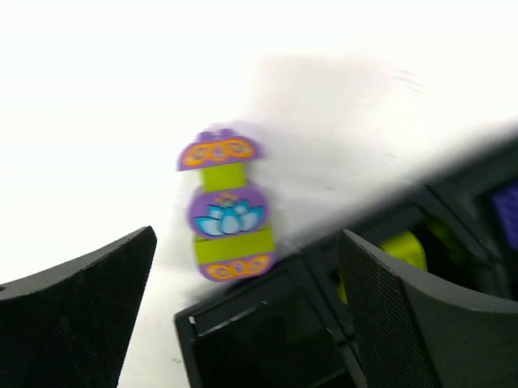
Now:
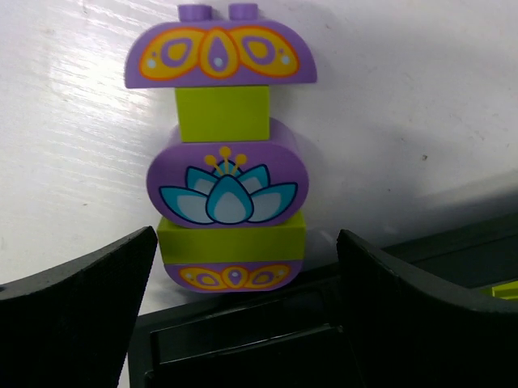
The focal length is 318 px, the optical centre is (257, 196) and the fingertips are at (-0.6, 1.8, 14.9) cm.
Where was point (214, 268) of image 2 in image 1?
[226, 263]
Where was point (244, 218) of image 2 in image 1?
[239, 229]
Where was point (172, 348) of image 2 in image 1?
[205, 324]
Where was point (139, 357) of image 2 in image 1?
[185, 333]
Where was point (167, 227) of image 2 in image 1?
[199, 241]
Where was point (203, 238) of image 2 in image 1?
[218, 245]
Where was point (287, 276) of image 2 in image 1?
[267, 263]
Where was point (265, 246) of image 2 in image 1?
[252, 244]
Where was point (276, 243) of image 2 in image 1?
[258, 242]
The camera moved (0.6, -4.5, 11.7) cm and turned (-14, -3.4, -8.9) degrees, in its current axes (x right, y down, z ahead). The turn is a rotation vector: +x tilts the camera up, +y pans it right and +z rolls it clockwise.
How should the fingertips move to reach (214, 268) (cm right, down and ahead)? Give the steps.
Same point in image 1: (226, 263)
Lens distortion: small
Corrected for the turn = (226, 263) rotated by (14, 3.4, 8.9) degrees = (242, 180)
Parallax in y = 180 - 268 = -88 px
Pixels from centre = 180 - 196 = -16 px
Depth = (focal length × move down - pixels from centre × move ahead) / parallax = (318 × (-4.5) - (-16) × 11.7) / (-88) = (-1431 - (-187.2)) / (-88) = -1243.8 / (-88) = 14.1 cm
Right of the camera = (x - centre x) × depth / focal length = (214 - 257) × 14.1 / 318 = -1.9 cm
Down from the camera = (y - centre y) × depth / focal length = (268 - 196) × 14.1 / 318 = 3.2 cm
From the fingertips = (right, down, depth) - fingertips = (-1.9, 3.2, 14.1) - (-0.6, 1.8, 14.9) = (-1.3, 1.4, -0.8) cm
Between the fingers? yes
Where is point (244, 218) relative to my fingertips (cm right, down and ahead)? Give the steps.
Same point in image 1: (239, 229)
Lens distortion: small
Corrected for the turn = (239, 229) rotated by (14, 3.4, 8.9) degrees = (259, 149)
Parallax in y = 149 - 218 = -69 px
Pixels from centre = 149 - 196 = -47 px
Depth = (focal length × move down - pixels from centre × move ahead) / parallax = (318 × (-4.5) - (-47) × 11.7) / (-69) = (-1431 - (-549.9)) / (-69) = -881.1 / (-69) = 12.8 cm
Right of the camera = (x - centre x) × depth / focal length = (244 - 257) × 12.8 / 318 = -0.5 cm
Down from the camera = (y - centre y) × depth / focal length = (218 - 196) × 12.8 / 318 = 0.9 cm
From the fingertips = (right, down, depth) - fingertips = (-0.5, 0.9, 12.8) - (-0.6, 1.8, 14.9) = (0.1, -0.9, -2.1) cm
Between the fingers? no
